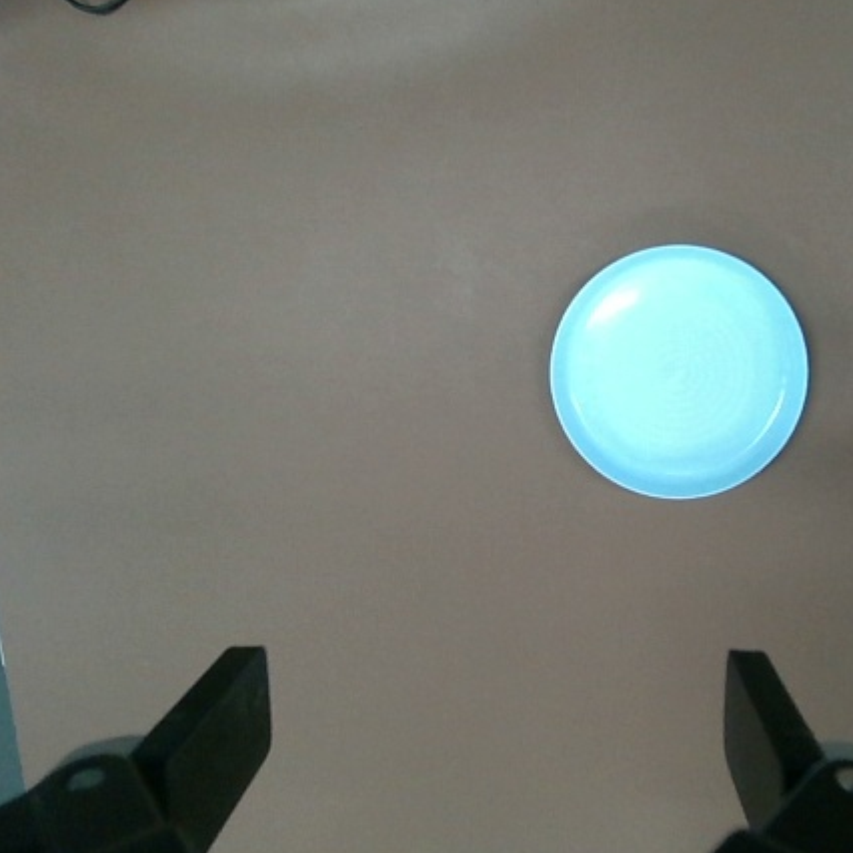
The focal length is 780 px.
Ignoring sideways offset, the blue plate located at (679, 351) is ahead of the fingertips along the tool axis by 42 cm.
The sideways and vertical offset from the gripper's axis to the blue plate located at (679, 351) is 11 cm to the right and 6 cm up.
